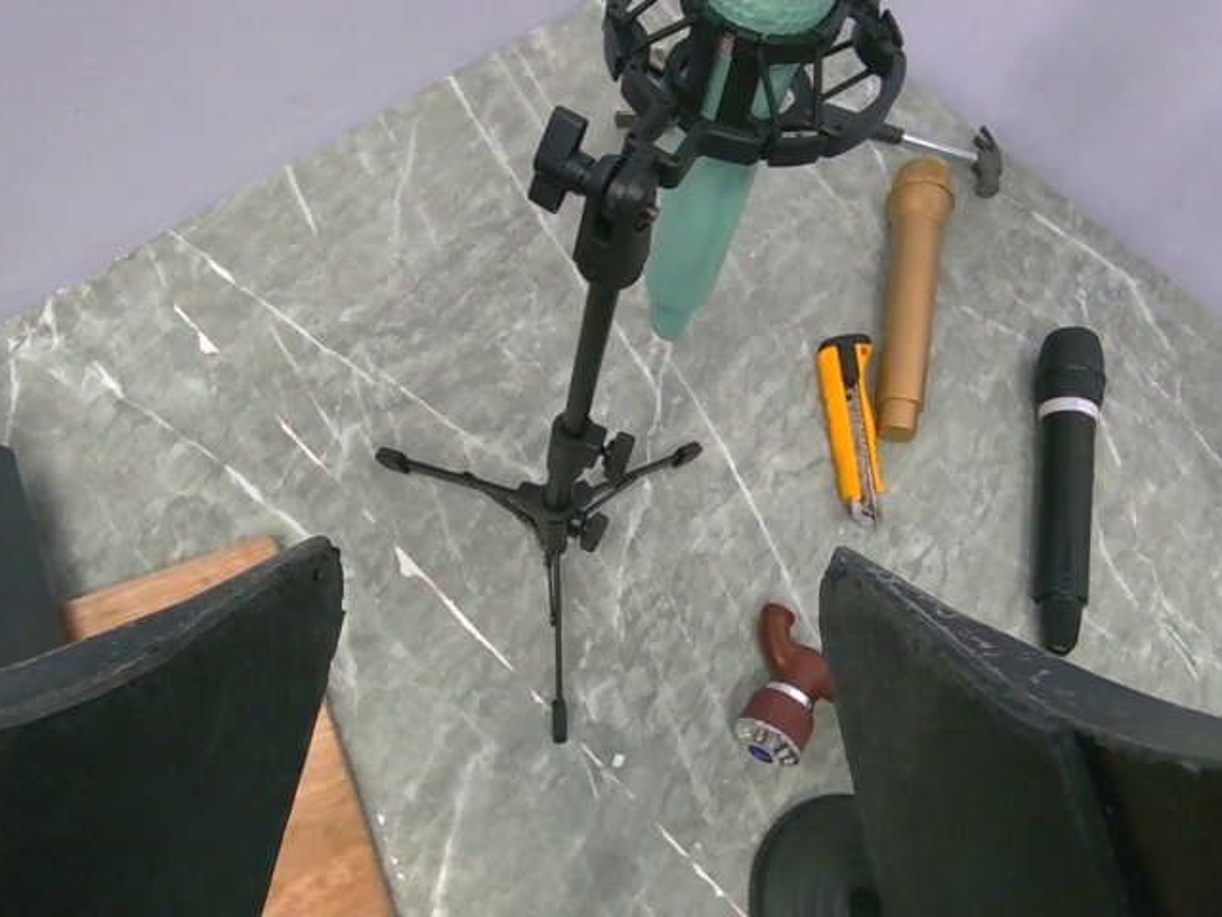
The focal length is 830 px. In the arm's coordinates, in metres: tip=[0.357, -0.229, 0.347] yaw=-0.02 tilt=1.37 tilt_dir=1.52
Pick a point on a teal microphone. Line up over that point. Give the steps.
Teal microphone: at (703, 205)
Spot straight below the gripper: (517, 776)
Gap right in the image ~ 0.052 m
Gap up in the image ~ 0.183 m
Image right, in the arm's axes = (cos(yaw), sin(yaw)) = (cos(-0.02), sin(-0.02)) = (1.000, -0.020)
Image up, in the arm's axes = (-sin(yaw), cos(yaw)) = (0.020, 1.000)
Move = gap right * image right + gap up * image up = 0.052 * (1.000, -0.020) + 0.183 * (0.020, 1.000) = (0.056, 0.182) m
New position = tip + move = (0.357, -0.229) + (0.056, 0.182) = (0.413, -0.047) m
Length of the move = sqrt(0.056**2 + 0.182**2) = 0.190 m
Lined up before moving (within 0.02 m)? 0.190 >= 0.02, so no
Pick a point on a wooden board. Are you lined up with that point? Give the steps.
Wooden board: at (327, 870)
Spot straight below the gripper: (517, 776)
Gap right in the image ~ -0.090 m
Gap up in the image ~ -0.048 m
Image right, in the arm's axes = (cos(yaw), sin(yaw)) = (cos(-0.02), sin(-0.02)) = (1.000, -0.020)
Image up, in the arm's axes = (-sin(yaw), cos(yaw)) = (0.020, 1.000)
Move = gap right * image right + gap up * image up = -0.090 * (1.000, -0.020) + (-0.048) * (0.020, 1.000) = (-0.091, -0.046) m
New position = tip + move = (0.357, -0.229) + (-0.091, -0.046) = (0.266, -0.275) m
Length of the move = sqrt((-0.091)**2 + (-0.046)**2) = 0.102 m
Lined up (within 0.02 m)? 0.102 >= 0.02, so no
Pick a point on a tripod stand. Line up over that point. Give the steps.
Tripod stand: at (558, 505)
Spot straight below the gripper: (517, 776)
Gap right in the image ~ 0.011 m
Gap up in the image ~ 0.119 m
Image right, in the arm's axes = (cos(yaw), sin(yaw)) = (cos(-0.02), sin(-0.02)) = (1.000, -0.020)
Image up, in the arm's axes = (-sin(yaw), cos(yaw)) = (0.020, 1.000)
Move = gap right * image right + gap up * image up = 0.011 * (1.000, -0.020) + 0.119 * (0.020, 1.000) = (0.013, 0.119) m
New position = tip + move = (0.357, -0.229) + (0.013, 0.119) = (0.370, -0.110) m
Length of the move = sqrt(0.013**2 + 0.119**2) = 0.120 m
Lined up before moving (within 0.02 m)? 0.120 >= 0.02, so no
